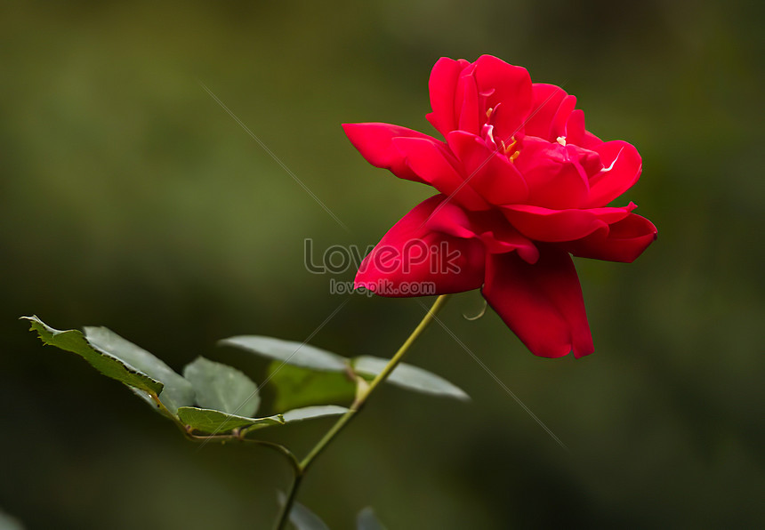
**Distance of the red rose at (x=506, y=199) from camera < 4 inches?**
No.

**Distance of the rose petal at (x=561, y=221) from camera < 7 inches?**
No.

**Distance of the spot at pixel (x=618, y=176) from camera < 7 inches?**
No.

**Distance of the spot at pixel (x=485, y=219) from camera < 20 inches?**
Yes.

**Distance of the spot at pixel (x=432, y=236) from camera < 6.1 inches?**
No.

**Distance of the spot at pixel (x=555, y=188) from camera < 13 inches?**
Yes.

